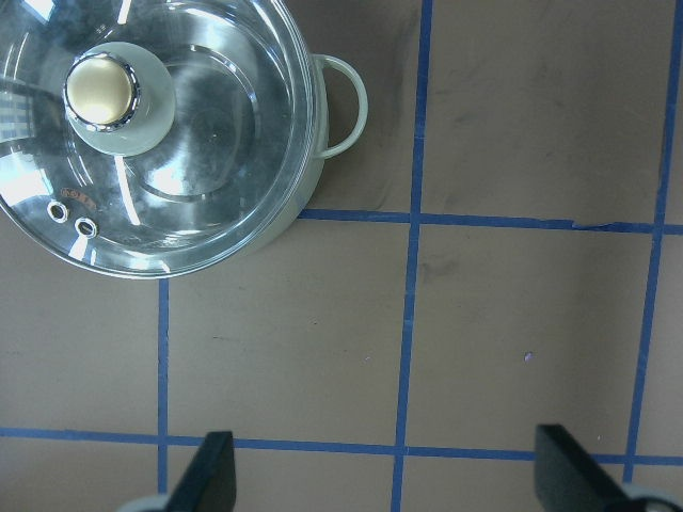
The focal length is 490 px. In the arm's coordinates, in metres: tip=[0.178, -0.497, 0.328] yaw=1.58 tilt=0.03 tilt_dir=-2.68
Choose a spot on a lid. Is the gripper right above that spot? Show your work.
Lid: pixel (157, 117)
Going straight down, the gripper lands at: (362, 294)
Gap right in the picture: about -0.126 m
Gap up in the picture: about 0.136 m
Picture right, in the arm's axes = (cos(yaw), sin(yaw)) = (cos(1.58), sin(1.58)) = (-0.009, 1.000)
Picture up, in the arm's axes = (-sin(yaw), cos(yaw)) = (-1.000, -0.009)
Move = gap right * picture right + gap up * picture up = -0.126 * (-0.009, 1.000) + 0.136 * (-1.000, -0.009) = (-0.135, -0.127) m
Target = tip + move = (0.178, -0.497) + (-0.135, -0.127) = (0.043, -0.624) m
Length of the move = sqrt((-0.135)^2 + (-0.127)^2) = 0.185 m
Lined up (within 0.02 m)? 0.185 >= 0.02, so no
